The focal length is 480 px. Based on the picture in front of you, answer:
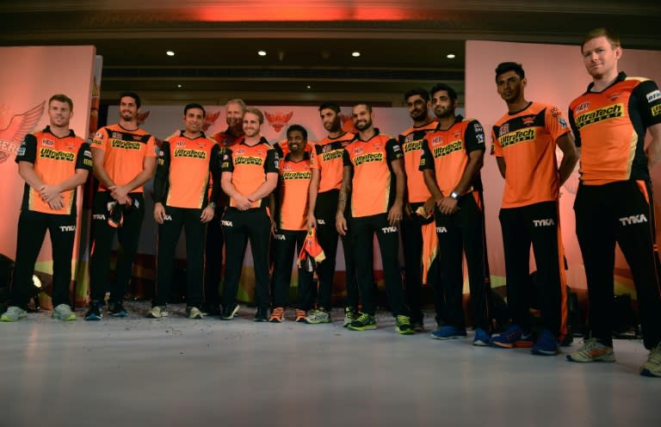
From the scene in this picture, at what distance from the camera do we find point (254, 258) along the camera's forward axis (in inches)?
151

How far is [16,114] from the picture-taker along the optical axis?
457 cm

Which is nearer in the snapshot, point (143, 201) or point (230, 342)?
point (230, 342)

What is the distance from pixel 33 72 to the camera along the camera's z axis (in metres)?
4.63

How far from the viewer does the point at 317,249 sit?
3682 mm

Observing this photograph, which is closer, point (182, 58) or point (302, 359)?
point (302, 359)

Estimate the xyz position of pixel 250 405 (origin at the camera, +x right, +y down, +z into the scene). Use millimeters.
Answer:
(-244, 584, 1463)

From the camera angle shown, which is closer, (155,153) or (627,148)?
(627,148)

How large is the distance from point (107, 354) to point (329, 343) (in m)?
1.16

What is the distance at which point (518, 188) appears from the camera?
8.93 ft

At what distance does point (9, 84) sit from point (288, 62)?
414 cm

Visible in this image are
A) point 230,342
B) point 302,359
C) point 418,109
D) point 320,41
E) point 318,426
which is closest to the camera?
point 318,426

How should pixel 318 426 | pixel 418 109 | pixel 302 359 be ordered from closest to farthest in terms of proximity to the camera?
pixel 318 426, pixel 302 359, pixel 418 109

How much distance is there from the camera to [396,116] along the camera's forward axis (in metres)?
5.43

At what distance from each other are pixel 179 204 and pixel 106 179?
0.63 m

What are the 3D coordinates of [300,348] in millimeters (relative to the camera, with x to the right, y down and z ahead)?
(-158, 715, 2557)

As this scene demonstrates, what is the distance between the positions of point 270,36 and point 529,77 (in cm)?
375

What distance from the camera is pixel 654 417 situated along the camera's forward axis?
1.42m

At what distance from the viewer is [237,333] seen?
3047 millimetres

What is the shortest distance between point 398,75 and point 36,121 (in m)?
5.44

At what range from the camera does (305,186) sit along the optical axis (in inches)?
157

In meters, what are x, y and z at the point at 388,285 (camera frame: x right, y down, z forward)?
(0.41, 0.51, 3.39)

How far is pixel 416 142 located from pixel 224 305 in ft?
6.53
